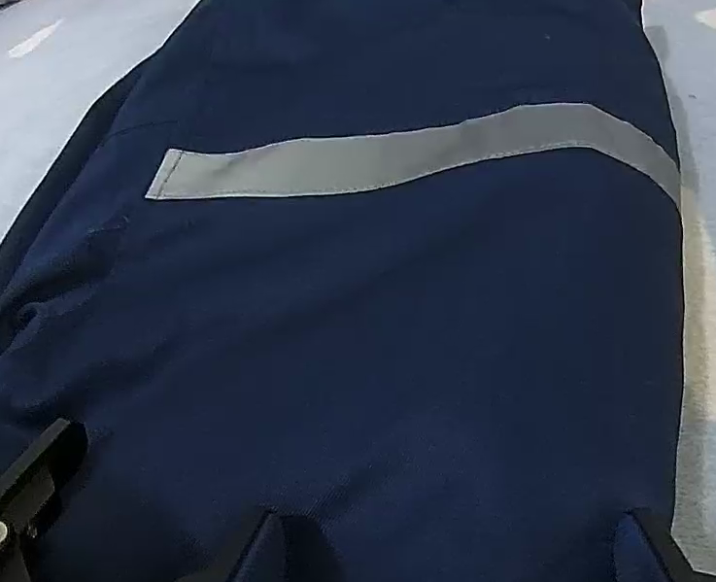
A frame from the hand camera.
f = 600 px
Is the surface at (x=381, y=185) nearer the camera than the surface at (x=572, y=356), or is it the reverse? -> The surface at (x=572, y=356).
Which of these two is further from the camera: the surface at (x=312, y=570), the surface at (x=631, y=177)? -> The surface at (x=631, y=177).
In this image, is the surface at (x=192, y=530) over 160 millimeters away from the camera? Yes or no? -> No.
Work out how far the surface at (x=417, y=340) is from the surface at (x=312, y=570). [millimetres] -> 61 millimeters.
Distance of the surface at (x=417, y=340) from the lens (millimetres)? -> 146 millimeters.
